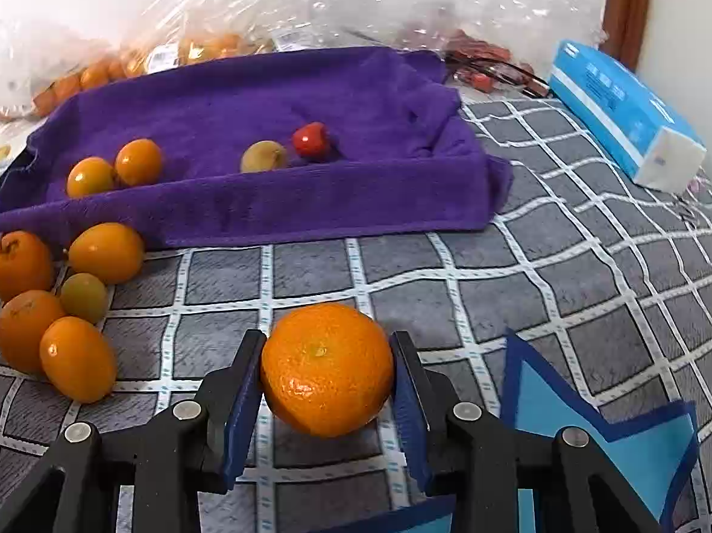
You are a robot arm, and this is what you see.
the biggest round orange at (325, 362) depth (from camera) = 9.2 cm.
the small yellow fruit at (84, 297) vs the red cherry tomato at (311, 144) closest = The small yellow fruit.
the purple towel at (412, 166) z distance from camera = 16.9 cm.
gripper opening for the biggest round orange at (325, 362) = 3.7 cm.
